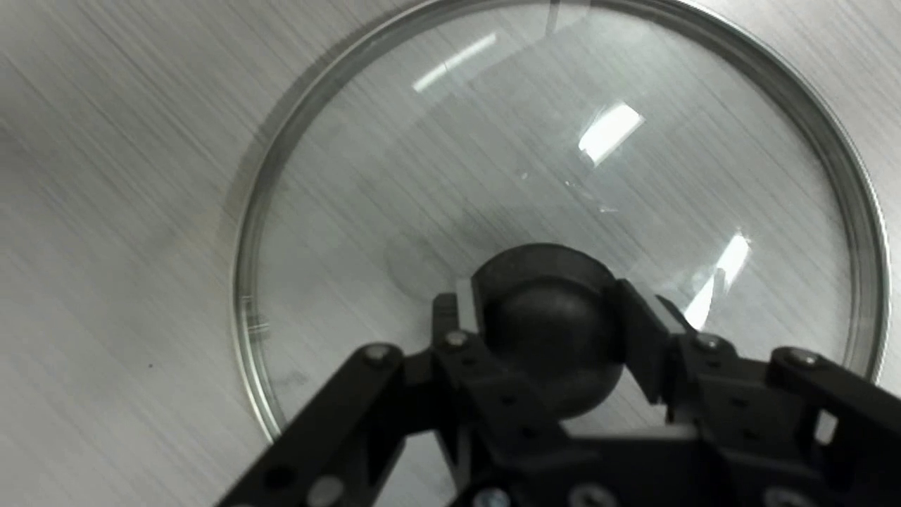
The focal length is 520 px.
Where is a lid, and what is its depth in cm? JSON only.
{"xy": [605, 131], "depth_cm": 19.8}
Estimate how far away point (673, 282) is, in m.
0.203
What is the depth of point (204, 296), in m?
0.224
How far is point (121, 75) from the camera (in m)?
0.212
